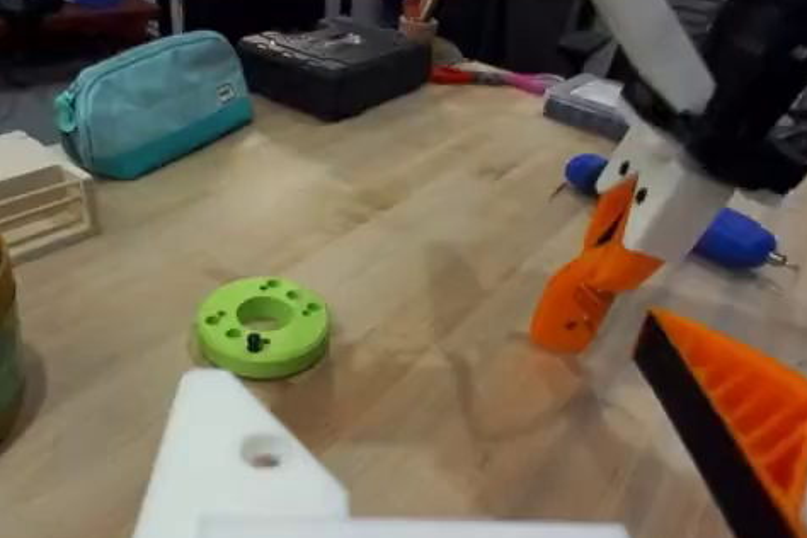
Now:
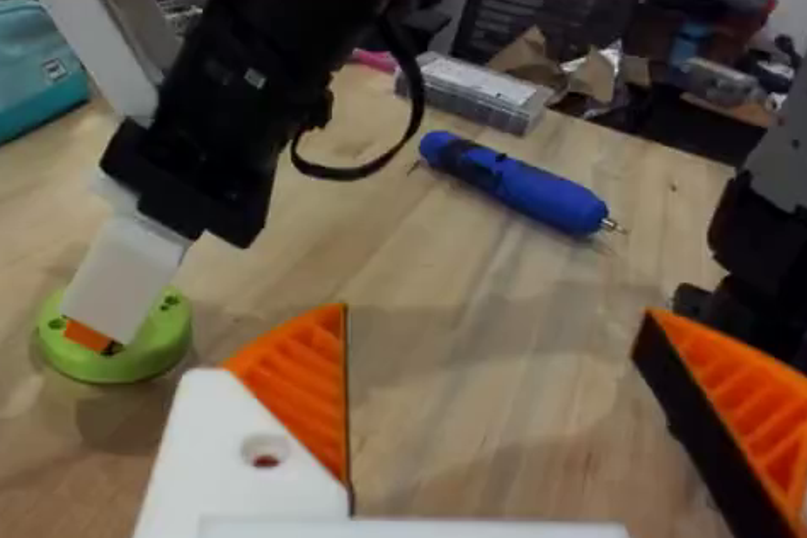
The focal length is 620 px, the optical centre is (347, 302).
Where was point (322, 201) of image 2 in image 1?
[459, 223]
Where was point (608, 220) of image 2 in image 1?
[776, 254]
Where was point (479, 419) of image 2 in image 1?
[611, 452]
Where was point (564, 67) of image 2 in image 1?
hidden
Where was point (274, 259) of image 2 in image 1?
[412, 275]
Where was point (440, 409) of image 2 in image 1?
[569, 436]
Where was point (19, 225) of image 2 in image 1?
[187, 231]
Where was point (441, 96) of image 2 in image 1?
[594, 119]
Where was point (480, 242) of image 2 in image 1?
hidden
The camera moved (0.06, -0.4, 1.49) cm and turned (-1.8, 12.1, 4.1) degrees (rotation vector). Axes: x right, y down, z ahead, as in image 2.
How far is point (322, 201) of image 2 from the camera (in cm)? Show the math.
Same point in image 1: (459, 223)
Lens distortion: small
With the camera's turn undone = (459, 223) rotated by (1.8, -12.1, -4.1) degrees = (321, 201)
Shift in x = 321 - 322 = -1 px, too small to triangulate
Depth: about 57.9 cm
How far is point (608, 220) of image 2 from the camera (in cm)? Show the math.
Same point in image 1: (776, 254)
Lens distortion: small
With the camera's turn undone = (776, 254) rotated by (1.8, -12.1, -4.1) degrees = (601, 218)
Shift in x = 601 - 608 = -7 px, too small to triangulate
Depth: about 64.5 cm
